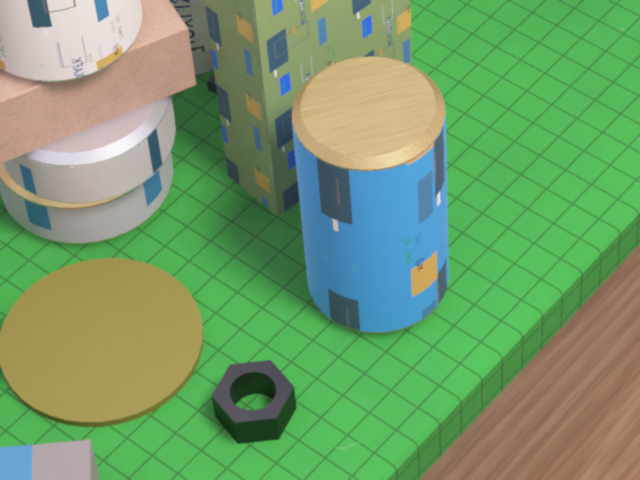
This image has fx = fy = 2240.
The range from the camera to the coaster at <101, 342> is 1034 millimetres.
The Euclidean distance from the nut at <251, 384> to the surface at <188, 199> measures 123 millimetres.
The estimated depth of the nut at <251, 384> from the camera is 1010 millimetres.
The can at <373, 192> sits 952 millimetres from the camera.
